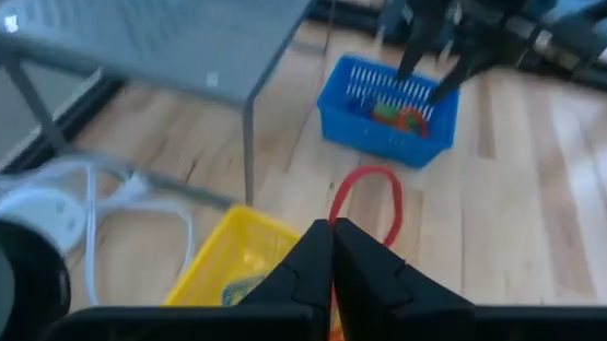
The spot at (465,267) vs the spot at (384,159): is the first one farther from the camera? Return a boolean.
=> False
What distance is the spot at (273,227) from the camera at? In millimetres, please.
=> 297 millimeters.
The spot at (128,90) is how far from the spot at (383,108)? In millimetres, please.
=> 328 millimeters.
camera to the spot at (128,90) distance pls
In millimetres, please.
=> 459 millimeters.
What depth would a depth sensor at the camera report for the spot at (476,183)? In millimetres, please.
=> 420 millimeters.
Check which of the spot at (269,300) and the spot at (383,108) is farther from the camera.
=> The spot at (383,108).
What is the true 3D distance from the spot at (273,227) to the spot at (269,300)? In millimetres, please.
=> 240 millimeters.
